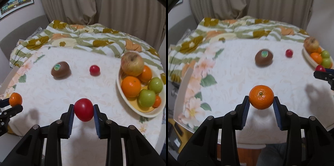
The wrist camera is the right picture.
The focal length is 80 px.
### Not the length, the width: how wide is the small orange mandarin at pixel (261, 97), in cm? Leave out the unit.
3.5

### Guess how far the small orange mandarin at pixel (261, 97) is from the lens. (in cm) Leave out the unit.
9.9

